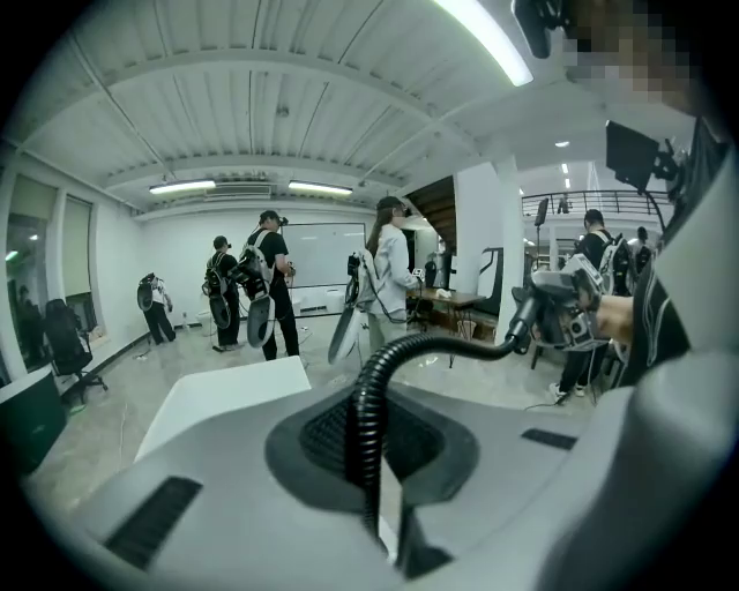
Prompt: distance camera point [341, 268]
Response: 234 cm

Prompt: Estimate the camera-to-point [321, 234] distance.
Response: 220 cm

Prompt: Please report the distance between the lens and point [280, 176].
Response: 254 cm

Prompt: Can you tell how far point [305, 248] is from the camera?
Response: 219 cm

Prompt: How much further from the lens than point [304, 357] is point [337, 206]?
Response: 176 cm

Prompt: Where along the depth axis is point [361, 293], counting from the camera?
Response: 108 cm

